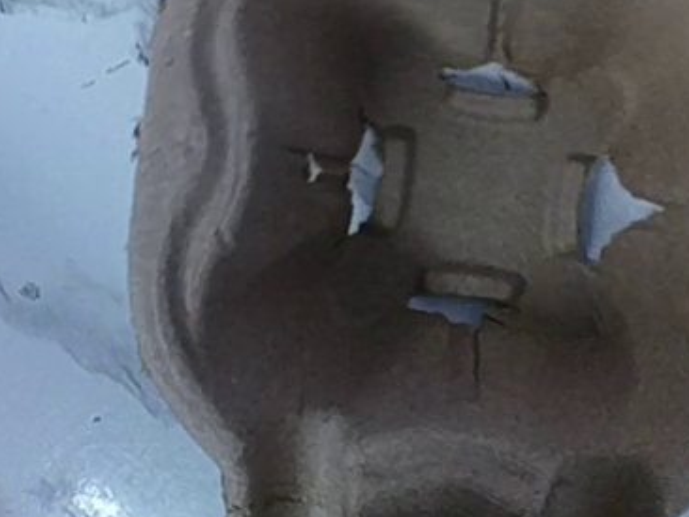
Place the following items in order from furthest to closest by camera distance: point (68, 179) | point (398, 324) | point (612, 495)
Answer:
point (68, 179) > point (398, 324) > point (612, 495)

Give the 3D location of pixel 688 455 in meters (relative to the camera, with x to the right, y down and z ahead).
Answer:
(0.054, 0.033, 0.091)

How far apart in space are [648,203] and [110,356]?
121mm

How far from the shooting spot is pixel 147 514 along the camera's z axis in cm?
14.4

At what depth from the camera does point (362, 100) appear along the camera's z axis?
0.123 m

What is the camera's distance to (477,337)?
119 mm

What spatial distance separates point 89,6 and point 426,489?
0.126 metres

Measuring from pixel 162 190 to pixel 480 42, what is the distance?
63 millimetres

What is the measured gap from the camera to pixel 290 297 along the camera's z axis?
111mm

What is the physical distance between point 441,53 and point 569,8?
0.088ft

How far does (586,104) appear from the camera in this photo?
0.117 m

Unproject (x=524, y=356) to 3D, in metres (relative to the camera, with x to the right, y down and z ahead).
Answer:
(0.032, 0.018, 0.114)

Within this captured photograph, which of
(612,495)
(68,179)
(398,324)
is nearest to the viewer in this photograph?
(612,495)

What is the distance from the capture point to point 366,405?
0.345ft

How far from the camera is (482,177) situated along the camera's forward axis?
12.4 cm

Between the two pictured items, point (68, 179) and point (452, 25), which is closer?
point (452, 25)

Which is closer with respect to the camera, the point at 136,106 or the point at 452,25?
the point at 452,25

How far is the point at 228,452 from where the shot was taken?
101mm

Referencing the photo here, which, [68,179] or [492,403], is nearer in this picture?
[492,403]

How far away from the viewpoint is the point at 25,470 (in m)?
0.148

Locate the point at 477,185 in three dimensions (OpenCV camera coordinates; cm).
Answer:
(2.6, -1.4, 12.4)

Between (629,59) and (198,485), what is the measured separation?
0.127m
